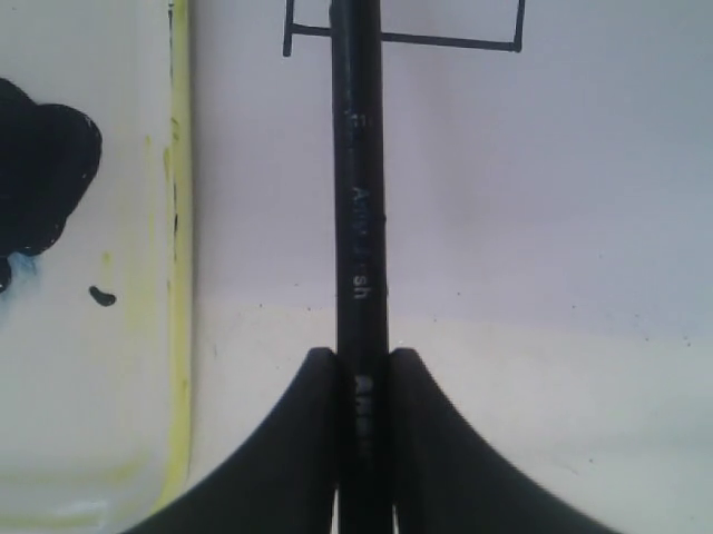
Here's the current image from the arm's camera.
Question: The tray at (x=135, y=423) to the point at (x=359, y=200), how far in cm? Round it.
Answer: 14 centimeters

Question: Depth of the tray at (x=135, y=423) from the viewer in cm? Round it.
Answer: 20 centimeters

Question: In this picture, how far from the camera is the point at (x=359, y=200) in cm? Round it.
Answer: 11 centimeters

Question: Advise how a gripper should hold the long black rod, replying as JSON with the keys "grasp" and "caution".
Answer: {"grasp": "close the jaws on opposite sides of the shaft, across its narrow width", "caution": "grip firmly enough that the smooth shaft does not twist or slip"}

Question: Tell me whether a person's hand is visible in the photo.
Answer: No, no hand is visible.

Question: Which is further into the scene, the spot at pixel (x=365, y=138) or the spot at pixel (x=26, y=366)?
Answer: the spot at pixel (x=26, y=366)

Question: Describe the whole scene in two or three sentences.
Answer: A long black rod with faint pale lettering runs down the middle of the view, between dark gripper fingers at the bottom. Behind it is a pale, speckled surface with a thin black rectangular outline at the top. On the left is part of a whitish tray with a yellow-stained rim, holding a black blob and some smudges of colour.

